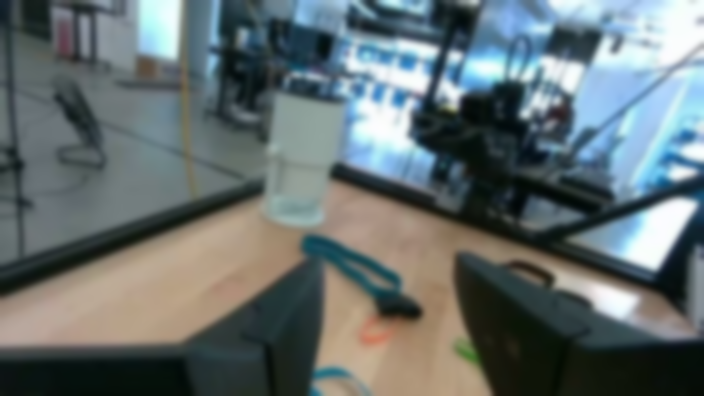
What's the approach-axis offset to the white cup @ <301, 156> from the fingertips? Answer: ~15.5 in
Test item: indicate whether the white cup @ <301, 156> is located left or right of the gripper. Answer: left
